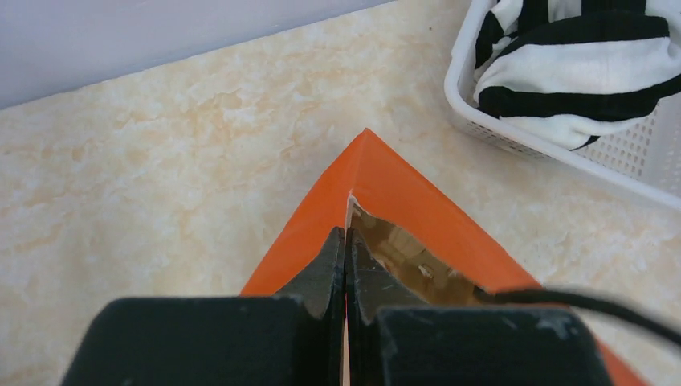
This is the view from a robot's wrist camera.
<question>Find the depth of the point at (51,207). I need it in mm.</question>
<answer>421 millimeters</answer>
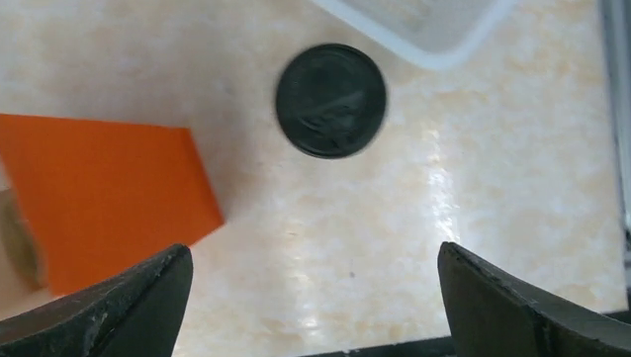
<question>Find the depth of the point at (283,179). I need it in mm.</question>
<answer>457 millimeters</answer>
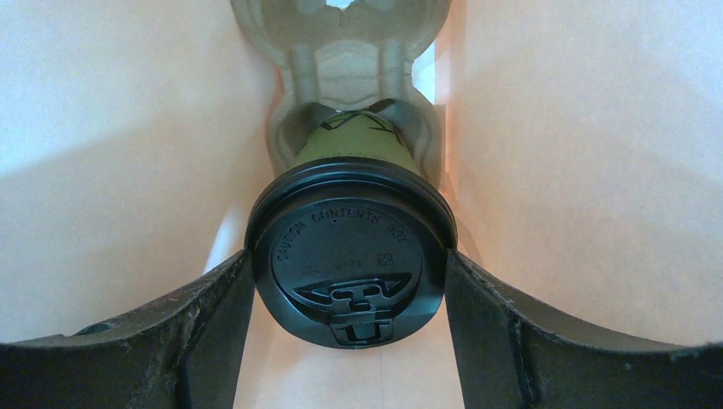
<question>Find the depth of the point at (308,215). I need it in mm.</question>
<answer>130 millimeters</answer>
